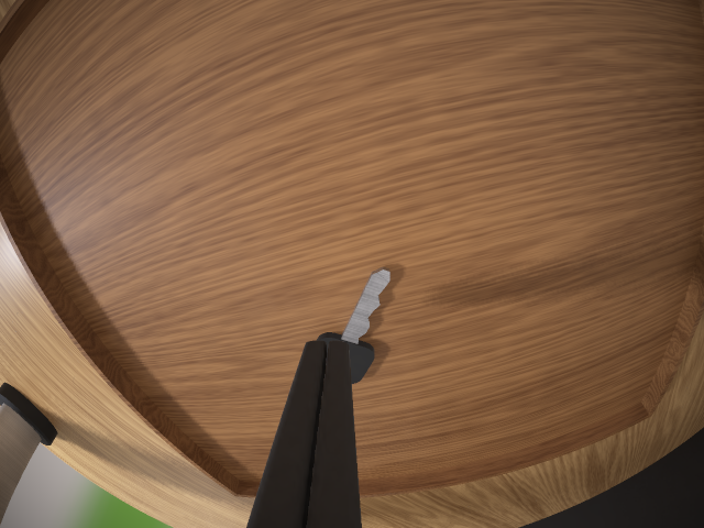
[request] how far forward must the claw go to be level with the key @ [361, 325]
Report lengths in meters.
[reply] around 0.016m
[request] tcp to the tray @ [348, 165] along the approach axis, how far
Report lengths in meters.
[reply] around 0.019m
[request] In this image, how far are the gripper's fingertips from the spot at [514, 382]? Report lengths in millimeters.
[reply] around 91mm
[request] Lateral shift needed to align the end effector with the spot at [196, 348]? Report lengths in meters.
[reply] 0.059m left
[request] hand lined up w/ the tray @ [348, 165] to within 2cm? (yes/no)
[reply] no
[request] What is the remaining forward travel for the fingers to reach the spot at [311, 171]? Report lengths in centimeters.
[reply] around 1.9cm
